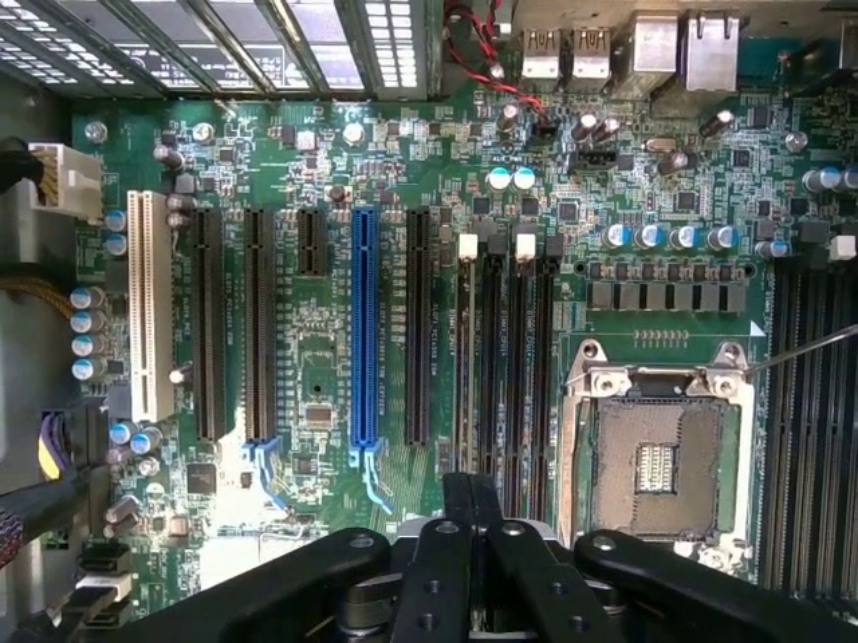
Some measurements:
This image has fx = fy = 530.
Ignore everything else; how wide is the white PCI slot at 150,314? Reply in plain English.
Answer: Edge to edge, the white PCI slot at 150,314 spans 1.5 cm.
